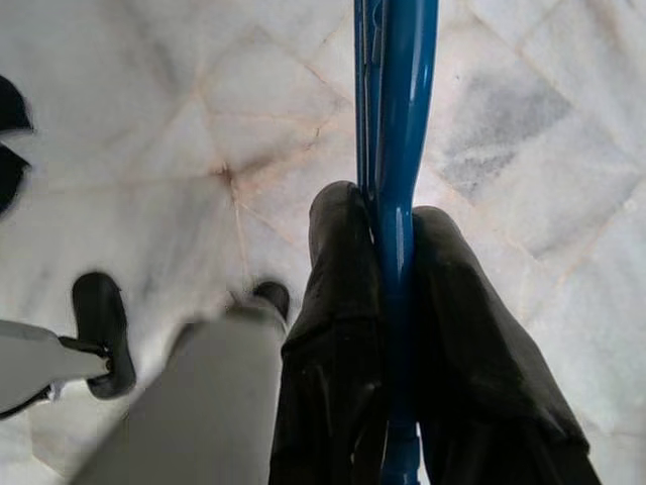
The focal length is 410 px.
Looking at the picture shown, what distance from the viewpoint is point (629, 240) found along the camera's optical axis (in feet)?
2.308

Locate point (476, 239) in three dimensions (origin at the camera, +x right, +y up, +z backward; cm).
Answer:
(25.5, -0.2, -67.6)

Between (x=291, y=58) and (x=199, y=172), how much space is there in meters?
0.228

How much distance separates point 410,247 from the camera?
72mm

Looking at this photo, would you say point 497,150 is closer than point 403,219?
No

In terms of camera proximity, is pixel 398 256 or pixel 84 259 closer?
pixel 398 256

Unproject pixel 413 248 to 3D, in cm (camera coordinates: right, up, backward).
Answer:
(1.6, -0.2, -7.3)

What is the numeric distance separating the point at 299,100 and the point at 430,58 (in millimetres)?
611

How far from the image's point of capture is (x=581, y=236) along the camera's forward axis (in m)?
0.694

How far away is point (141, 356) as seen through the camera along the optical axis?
0.635 m

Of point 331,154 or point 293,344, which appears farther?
point 331,154

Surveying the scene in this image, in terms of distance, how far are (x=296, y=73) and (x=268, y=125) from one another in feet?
0.305

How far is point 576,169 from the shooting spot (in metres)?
0.690

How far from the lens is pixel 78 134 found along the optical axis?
61.1 cm

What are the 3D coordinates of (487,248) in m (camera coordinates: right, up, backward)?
(0.272, -0.015, -0.678)

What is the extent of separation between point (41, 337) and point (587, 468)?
1.852ft

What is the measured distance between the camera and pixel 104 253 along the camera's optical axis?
62.2 cm

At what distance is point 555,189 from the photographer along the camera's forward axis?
68.7 centimetres

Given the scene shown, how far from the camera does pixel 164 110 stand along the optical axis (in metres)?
0.623

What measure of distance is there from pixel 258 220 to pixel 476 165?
0.367m

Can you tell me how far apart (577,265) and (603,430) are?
11.58 inches
